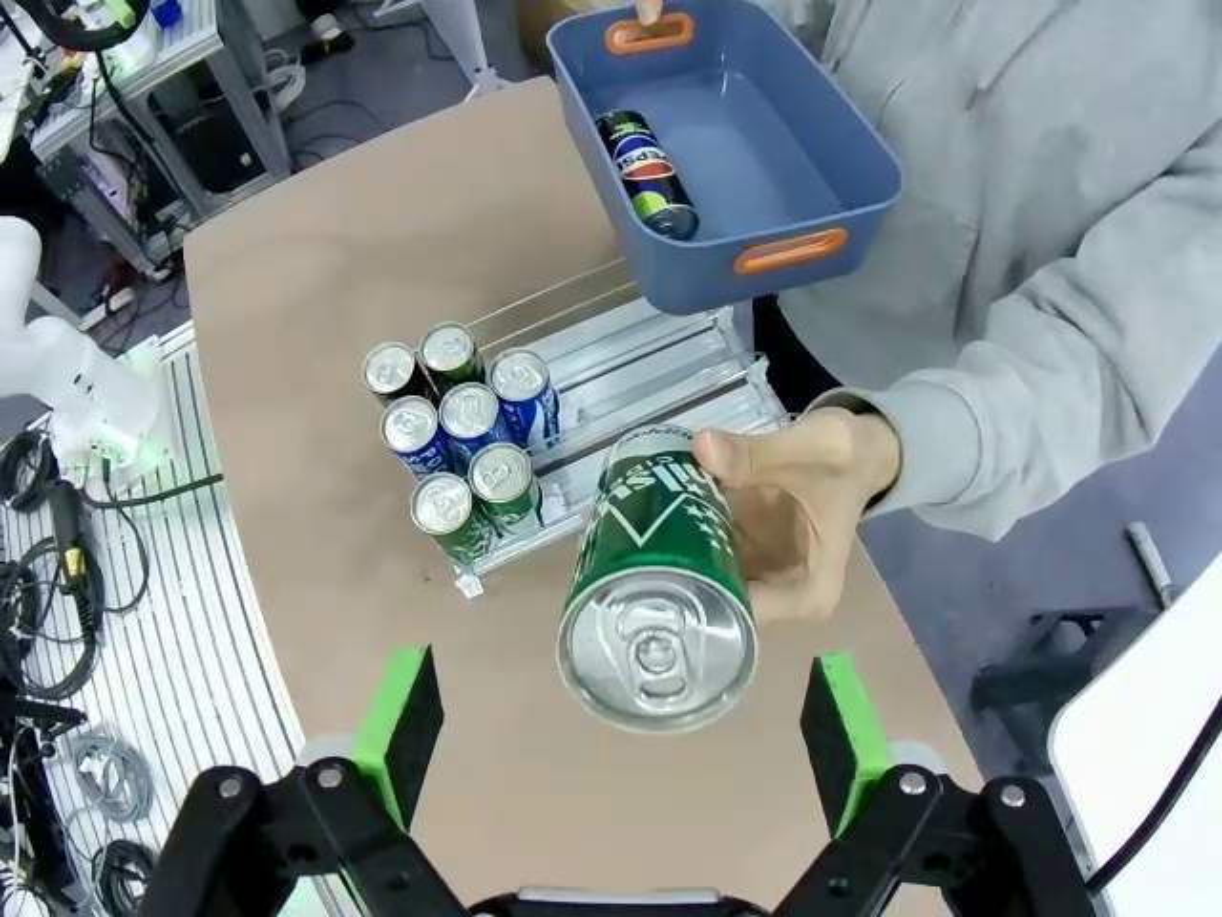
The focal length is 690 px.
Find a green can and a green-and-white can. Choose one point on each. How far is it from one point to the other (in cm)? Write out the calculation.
Green can: pixel (447, 514), depth ≈ 54.2 cm
Green-and-white can: pixel (503, 478), depth ≈ 55.1 cm
Offset in the image plane ≈ 5.3 cm
Depth offset = 55.1 - 54.2 = 0.9 cm
Total distance = √(offset in the image plane² + depth offset²) = √(5.3² + 0.9²) = 5.4 cm
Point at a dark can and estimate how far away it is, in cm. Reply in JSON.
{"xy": [659, 199], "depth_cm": 43.7}
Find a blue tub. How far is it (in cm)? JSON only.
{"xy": [791, 180], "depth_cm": 51.6}
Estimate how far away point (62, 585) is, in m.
0.789
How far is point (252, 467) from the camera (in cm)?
71.3
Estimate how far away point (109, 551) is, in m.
0.818
